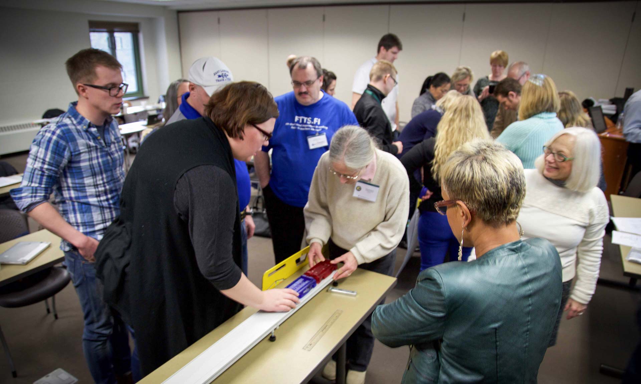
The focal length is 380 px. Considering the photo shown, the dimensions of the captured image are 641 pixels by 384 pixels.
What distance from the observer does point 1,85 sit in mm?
6332

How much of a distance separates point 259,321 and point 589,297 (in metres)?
1.49

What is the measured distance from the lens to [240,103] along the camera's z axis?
4.02 feet

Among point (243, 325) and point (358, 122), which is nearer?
point (243, 325)

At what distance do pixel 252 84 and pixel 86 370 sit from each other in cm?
199

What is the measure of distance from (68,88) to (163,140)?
7735mm

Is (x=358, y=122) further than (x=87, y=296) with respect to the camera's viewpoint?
Yes

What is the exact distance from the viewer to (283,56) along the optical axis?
7859mm

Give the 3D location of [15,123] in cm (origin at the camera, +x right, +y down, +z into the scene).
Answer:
(-527, -118, 658)

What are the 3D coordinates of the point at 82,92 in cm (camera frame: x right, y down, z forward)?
(-104, -43, 166)

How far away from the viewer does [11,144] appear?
6.55 m

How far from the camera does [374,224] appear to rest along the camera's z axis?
1752 millimetres

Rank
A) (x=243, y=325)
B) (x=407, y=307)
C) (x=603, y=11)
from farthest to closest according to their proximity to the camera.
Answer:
1. (x=603, y=11)
2. (x=243, y=325)
3. (x=407, y=307)

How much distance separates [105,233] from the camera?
1369 millimetres

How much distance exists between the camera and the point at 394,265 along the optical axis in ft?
6.18

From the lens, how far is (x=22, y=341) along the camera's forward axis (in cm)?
242

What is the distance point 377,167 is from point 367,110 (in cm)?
126

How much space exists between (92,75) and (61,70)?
693cm

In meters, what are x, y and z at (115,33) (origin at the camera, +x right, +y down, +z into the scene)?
(-4.41, -3.42, 8.19)

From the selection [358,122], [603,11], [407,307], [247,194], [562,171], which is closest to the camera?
[407,307]

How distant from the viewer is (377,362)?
2.24 m

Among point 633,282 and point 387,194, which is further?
point 633,282

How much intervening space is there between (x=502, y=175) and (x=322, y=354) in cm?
81
